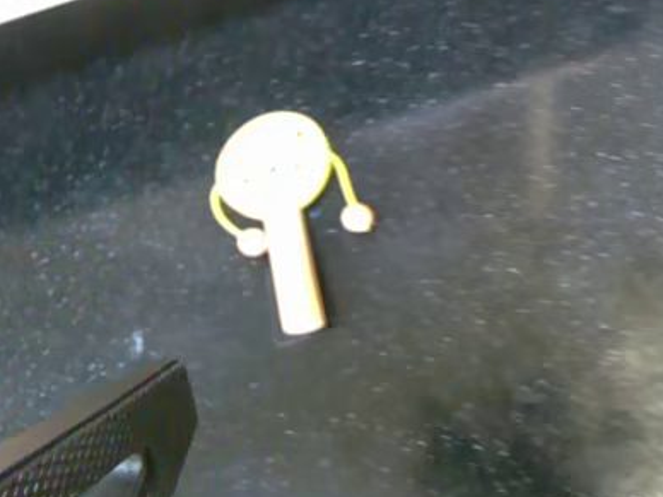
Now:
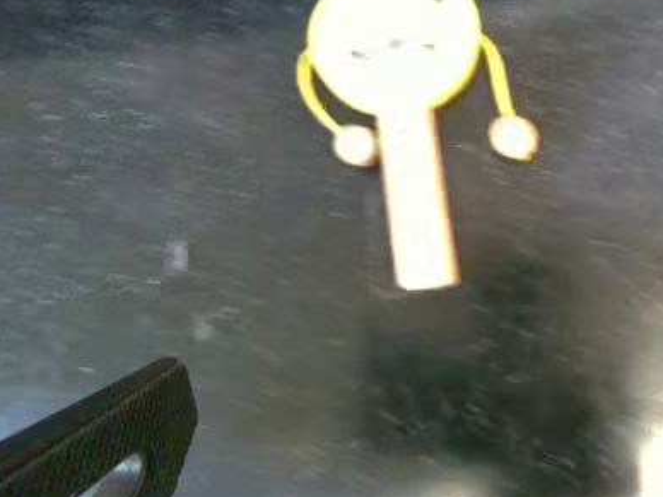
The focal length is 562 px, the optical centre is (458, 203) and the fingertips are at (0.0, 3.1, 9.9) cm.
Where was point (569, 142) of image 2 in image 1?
[398, 215]
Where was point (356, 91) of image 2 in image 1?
[248, 205]
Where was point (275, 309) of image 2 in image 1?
[209, 369]
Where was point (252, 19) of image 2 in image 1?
[180, 169]
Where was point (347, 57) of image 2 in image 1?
[242, 183]
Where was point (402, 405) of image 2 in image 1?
[299, 423]
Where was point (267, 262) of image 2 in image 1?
[200, 336]
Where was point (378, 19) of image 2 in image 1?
[262, 154]
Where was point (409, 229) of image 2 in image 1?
[287, 292]
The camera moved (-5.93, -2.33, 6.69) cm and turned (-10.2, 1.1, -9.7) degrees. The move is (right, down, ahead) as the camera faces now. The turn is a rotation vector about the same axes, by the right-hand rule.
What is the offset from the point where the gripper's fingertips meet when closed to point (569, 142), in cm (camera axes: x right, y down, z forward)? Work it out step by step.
In image 1: (398, 215)
Lens distortion: small
With the camera's turn undone = (398, 215) rotated by (10.2, -1.1, 9.7) degrees = (394, 103)
Parallax in x = 394 - 569 = -175 px
Pixels from centre = 394 - 458 = -64 px
Depth = (focal length * move right - pixels from centre * move ahead) / parallax = (562 * (-5.93) - (-64) * 6.69) / (-175) = (-3332.66 - (-428.16)) / (-175) = -2904.5 / (-175) = 16.6 cm
Right of the camera = (x - centre x) * depth / focal length = (569 - 458) * 16.6 / 562 = 3.3 cm
Down from the camera = (y - centre y) * depth / focal length = (142 - 203) * 16.6 / 562 = -1.8 cm
Offset = (right, down, depth) - fingertips = (3.3, -1.8, 16.6) - (0.0, 3.1, 9.9) = (3.3, -4.9, 6.7) cm
Would the fingertips close on that exact spot? no
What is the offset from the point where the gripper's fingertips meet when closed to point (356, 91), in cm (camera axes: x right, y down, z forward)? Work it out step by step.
In image 1: (248, 205)
Lens distortion: small
With the camera's turn undone = (248, 205) rotated by (10.2, -1.1, 9.7) degrees = (242, 66)
Parallax in x = 242 - 356 = -114 px
Pixels from centre = 242 - 458 = -216 px
Depth = (focal length * move right - pixels from centre * move ahead) / parallax = (562 * (-5.93) - (-216) * 6.69) / (-114) = (-3332.66 - (-1445.04)) / (-114) = -1887.62 / (-114) = 16.6 cm
Right of the camera = (x - centre x) * depth / focal length = (356 - 458) * 16.6 / 562 = -3.0 cm
Down from the camera = (y - centre y) * depth / focal length = (91 - 203) * 16.6 / 562 = -3.3 cm
Offset = (right, down, depth) - fingertips = (-3.0, -3.3, 16.6) - (0.0, 3.1, 9.9) = (-3.0, -6.4, 6.7) cm
Would the fingertips close on that exact spot? no
